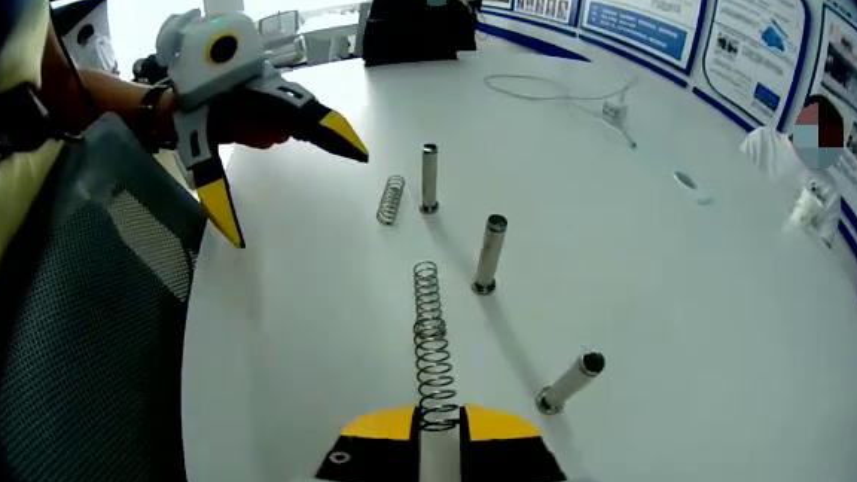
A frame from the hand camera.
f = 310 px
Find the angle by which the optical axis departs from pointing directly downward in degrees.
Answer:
45
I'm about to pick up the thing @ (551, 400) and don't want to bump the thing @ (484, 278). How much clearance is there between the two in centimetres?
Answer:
7.4
